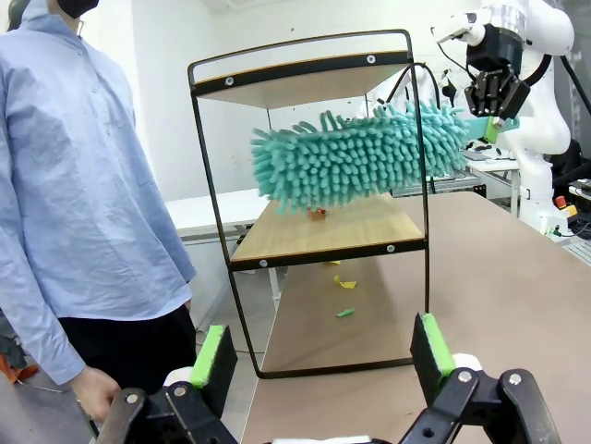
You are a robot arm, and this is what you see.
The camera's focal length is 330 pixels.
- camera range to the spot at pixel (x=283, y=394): 35 cm
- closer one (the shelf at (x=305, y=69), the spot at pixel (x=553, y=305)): The shelf at (x=305, y=69)
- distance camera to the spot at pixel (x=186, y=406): 9 cm
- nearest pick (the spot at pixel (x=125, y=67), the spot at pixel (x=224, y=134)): The spot at pixel (x=125, y=67)
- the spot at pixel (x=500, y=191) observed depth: 354 cm
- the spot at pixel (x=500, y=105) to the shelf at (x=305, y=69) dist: 31 cm
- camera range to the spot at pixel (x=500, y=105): 40 cm
